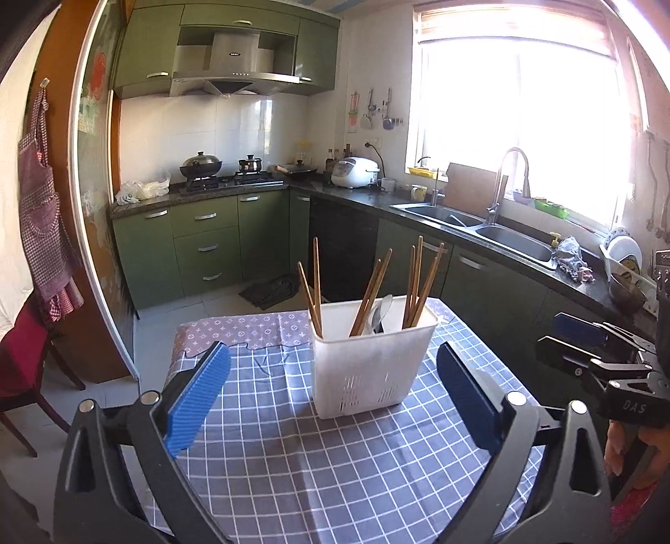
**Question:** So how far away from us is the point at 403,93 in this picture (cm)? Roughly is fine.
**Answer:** 141 centimetres

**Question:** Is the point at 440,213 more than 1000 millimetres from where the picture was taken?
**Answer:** Yep

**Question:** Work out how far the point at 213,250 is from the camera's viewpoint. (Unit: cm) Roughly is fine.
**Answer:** 163 centimetres

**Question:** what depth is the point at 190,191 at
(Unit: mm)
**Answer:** 1492 millimetres

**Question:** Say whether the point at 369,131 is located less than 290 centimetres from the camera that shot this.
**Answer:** Yep

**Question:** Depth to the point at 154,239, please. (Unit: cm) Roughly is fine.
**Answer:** 134 centimetres

